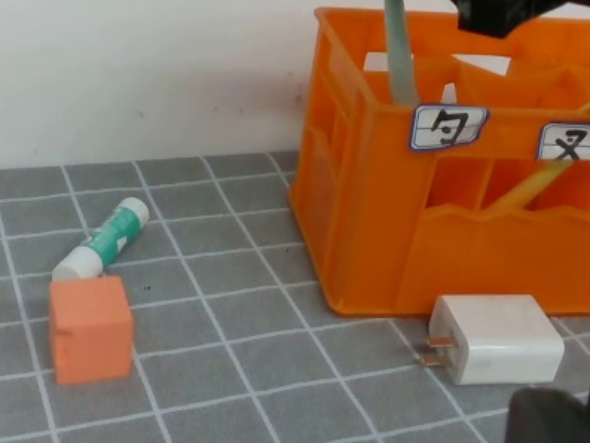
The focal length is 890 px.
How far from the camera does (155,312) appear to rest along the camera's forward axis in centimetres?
49.9

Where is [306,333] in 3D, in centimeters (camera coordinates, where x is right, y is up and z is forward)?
(0.7, -6.2, 49.9)

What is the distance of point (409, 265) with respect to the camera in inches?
19.62

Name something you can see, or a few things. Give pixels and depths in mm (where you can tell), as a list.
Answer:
- cutlery holder [500, 244]: 502 mm
- crate [467, 228]: 492 mm
- mint spoon [397, 21]

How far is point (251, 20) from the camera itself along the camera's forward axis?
24.45 inches

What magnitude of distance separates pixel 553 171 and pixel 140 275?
23.8 centimetres

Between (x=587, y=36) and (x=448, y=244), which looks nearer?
(x=448, y=244)

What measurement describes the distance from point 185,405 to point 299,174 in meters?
0.199

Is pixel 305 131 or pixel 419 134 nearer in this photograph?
pixel 419 134

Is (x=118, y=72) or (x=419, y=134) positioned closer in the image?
(x=419, y=134)

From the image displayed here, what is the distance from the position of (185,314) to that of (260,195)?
5.71 inches

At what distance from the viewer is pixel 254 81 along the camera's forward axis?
64.8 centimetres

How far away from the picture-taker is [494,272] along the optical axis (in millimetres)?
514

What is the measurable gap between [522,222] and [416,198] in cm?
6.3

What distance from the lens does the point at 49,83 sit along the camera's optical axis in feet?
1.954

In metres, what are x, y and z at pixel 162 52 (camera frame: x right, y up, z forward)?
(-0.091, 0.116, 0.611)

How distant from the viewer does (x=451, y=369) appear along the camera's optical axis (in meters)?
0.481

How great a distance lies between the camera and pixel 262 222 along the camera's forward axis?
0.594m
